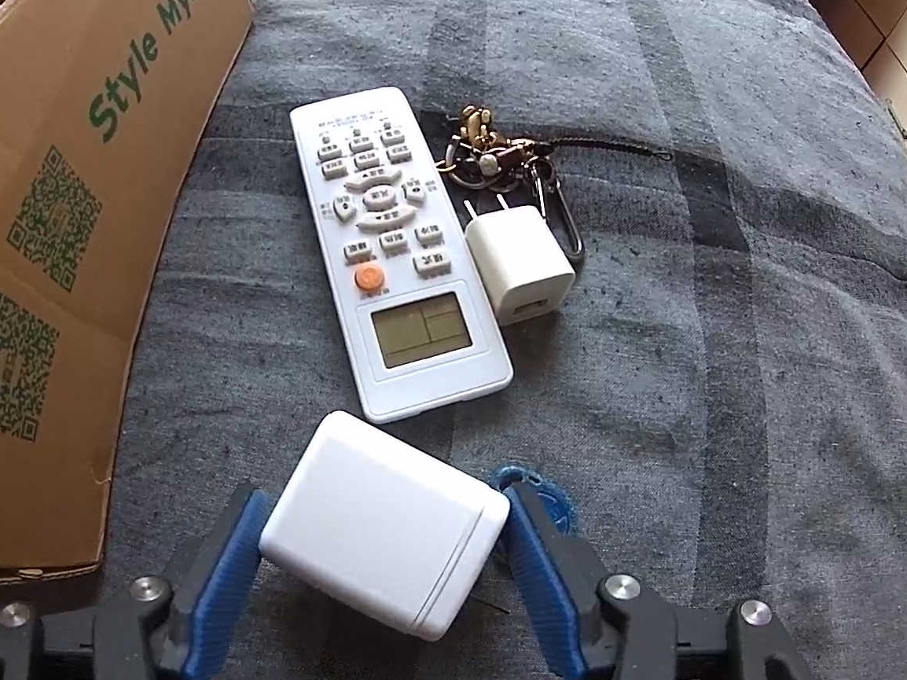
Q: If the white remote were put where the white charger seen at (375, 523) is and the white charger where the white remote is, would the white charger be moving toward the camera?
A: no
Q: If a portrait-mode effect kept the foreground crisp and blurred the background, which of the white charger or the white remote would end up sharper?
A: the white charger
